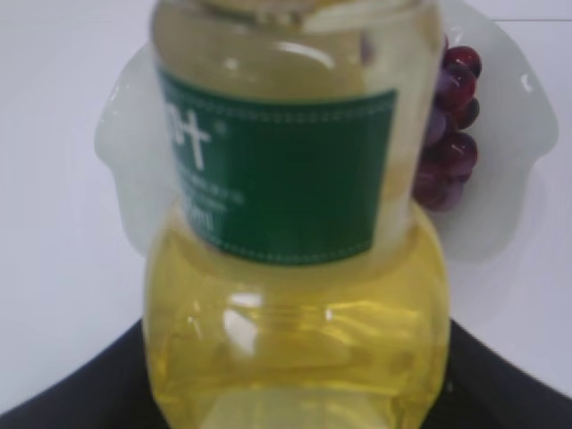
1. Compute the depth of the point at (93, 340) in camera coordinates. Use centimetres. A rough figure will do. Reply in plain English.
In this image, the depth of the point at (93, 340) is roughly 22 centimetres.
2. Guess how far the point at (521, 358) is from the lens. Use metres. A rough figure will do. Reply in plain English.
In this image, the depth of the point at (521, 358) is roughly 0.19 metres.
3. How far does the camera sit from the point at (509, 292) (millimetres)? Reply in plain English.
The point at (509, 292) lies at roughly 210 millimetres from the camera.
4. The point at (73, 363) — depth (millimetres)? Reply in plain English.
The distance between the lens and the point at (73, 363) is 213 millimetres.
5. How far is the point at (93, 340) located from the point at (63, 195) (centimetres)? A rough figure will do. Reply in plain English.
The Euclidean distance from the point at (93, 340) to the point at (63, 195) measures 9 centimetres.
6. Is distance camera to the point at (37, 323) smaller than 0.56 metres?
yes
